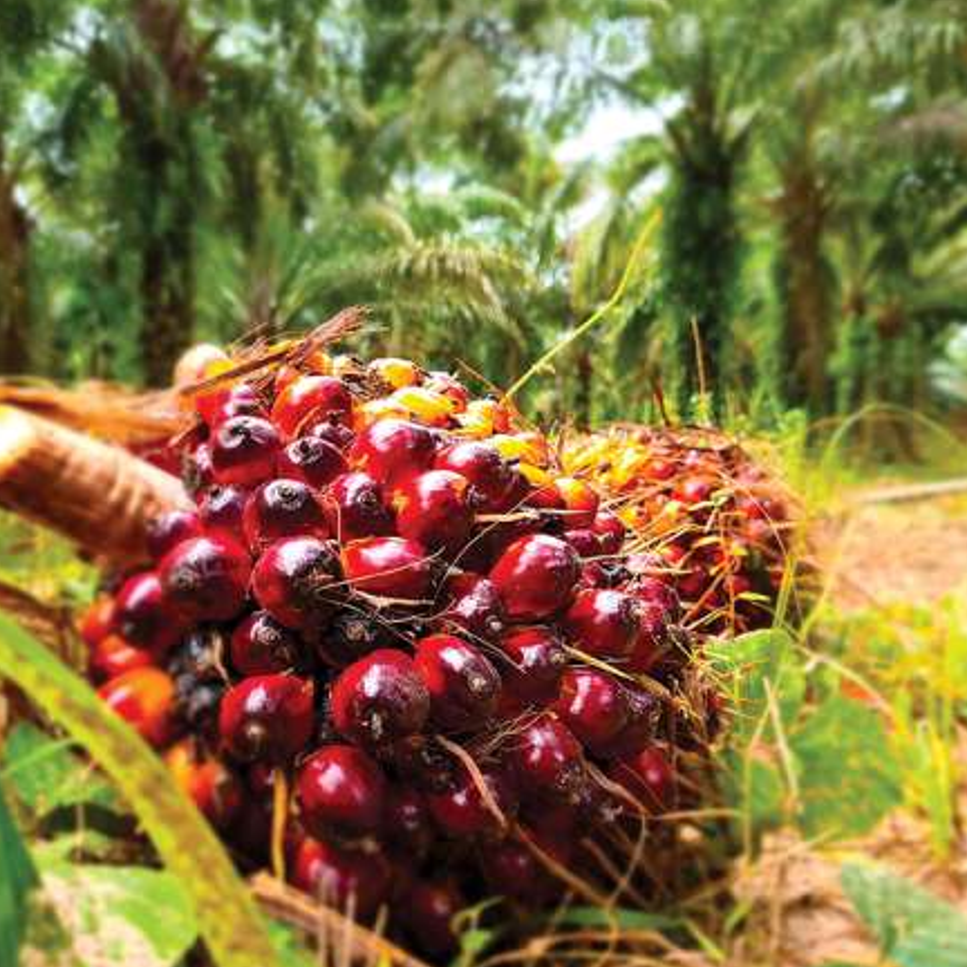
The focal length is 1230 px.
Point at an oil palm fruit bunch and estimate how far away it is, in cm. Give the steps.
Position in the image: (404, 639)
Endpoints: (148, 451), (672, 806)
Span in pixels = √((672 - 148)² + (806 - 451)²) = 633 px
Physical span ≈ 28.0 cm
Depth = focal length · physical span / span in pixels = 1230 · 28.0 / 633 = 54.4 cm
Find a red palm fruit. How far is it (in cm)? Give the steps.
Position in the image: (379, 699)
Endpoints: (341, 733), (415, 668)
Span in pixels = √((415 - 341)² + (733 - 668)²) = 98 px
Physical span ≈ 4.1 cm
Depth = focal length · physical span / span in pixels = 1230 · 4.1 / 98 = 51.5 cm
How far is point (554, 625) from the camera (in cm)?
52.3
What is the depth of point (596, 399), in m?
0.69
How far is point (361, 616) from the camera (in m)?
0.52
